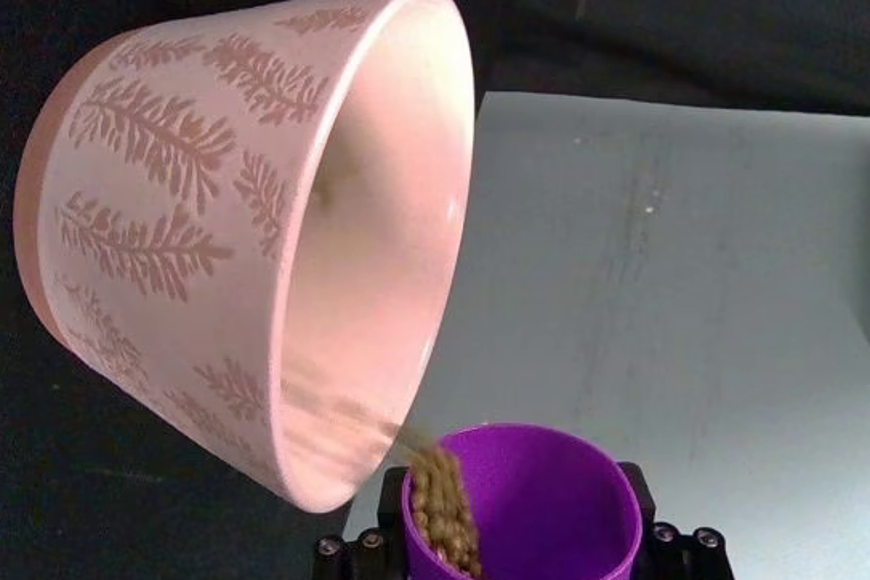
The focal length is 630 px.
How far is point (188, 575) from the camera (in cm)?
24.5
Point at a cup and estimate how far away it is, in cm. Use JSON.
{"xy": [242, 180], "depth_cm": 10.5}
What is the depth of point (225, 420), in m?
0.116
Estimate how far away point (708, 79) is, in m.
0.781
